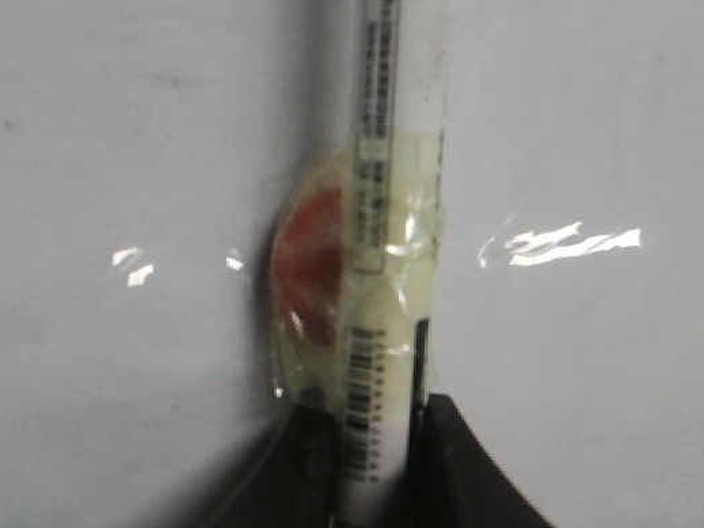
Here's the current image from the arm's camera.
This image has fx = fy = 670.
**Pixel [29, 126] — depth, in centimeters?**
Seen from the camera, pixel [29, 126] lies at a depth of 9.6 cm.

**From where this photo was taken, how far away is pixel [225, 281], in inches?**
The distance between the lens and pixel [225, 281] is 4.4 in.

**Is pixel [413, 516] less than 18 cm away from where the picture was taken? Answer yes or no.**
Yes

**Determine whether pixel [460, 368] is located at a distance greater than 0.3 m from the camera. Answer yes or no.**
No

